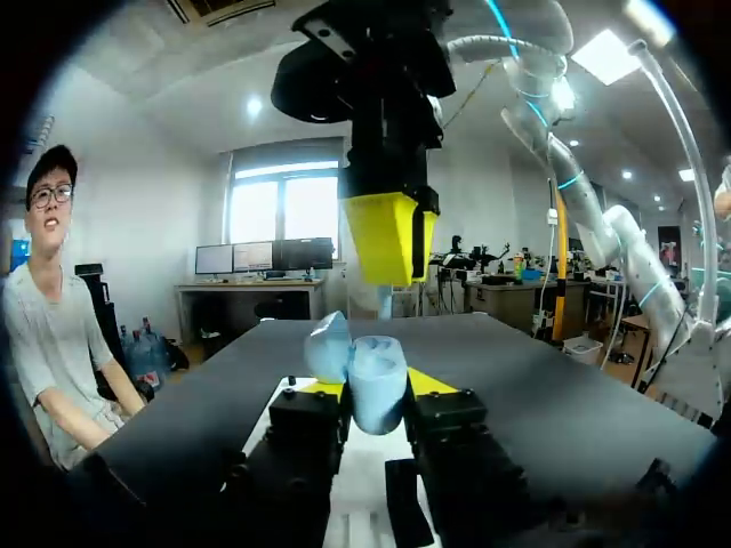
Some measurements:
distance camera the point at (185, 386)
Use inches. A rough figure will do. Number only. 10
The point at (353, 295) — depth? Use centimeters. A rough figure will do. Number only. 145
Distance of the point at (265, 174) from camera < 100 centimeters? No.
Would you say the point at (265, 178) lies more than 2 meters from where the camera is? Yes.
